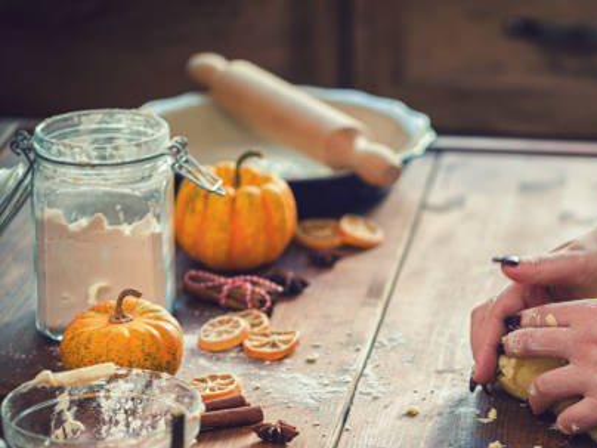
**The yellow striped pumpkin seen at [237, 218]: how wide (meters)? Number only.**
0.11

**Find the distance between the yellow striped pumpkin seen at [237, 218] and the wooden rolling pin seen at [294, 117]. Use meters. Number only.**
0.23

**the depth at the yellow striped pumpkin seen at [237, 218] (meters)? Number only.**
1.53

